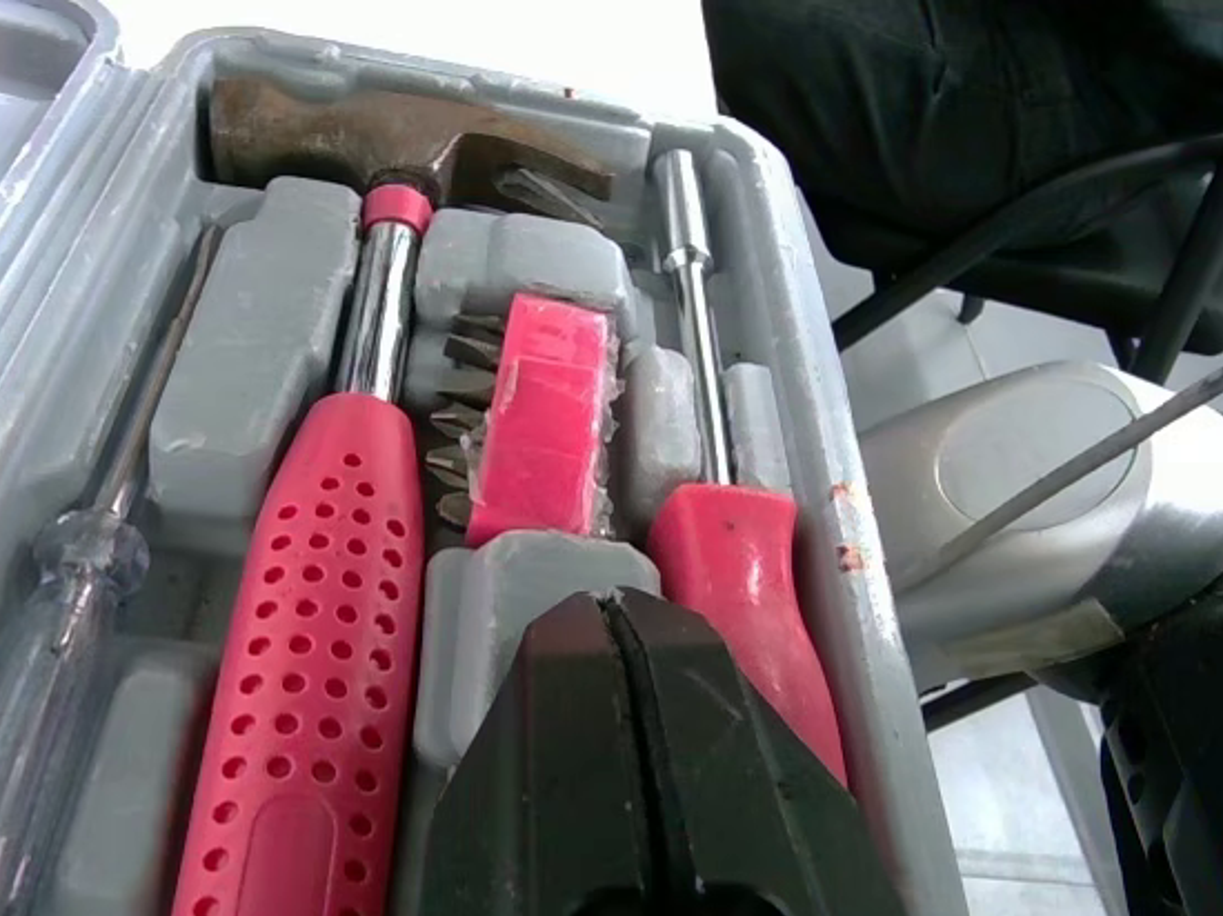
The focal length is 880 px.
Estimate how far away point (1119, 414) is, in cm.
23.2
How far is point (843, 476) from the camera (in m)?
0.131
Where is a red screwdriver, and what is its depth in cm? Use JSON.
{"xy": [732, 581], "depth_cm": 11.4}
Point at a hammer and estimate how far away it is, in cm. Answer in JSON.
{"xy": [312, 665], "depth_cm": 9.8}
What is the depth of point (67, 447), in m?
0.109
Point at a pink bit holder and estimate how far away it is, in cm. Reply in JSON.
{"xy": [541, 423], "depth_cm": 12.6}
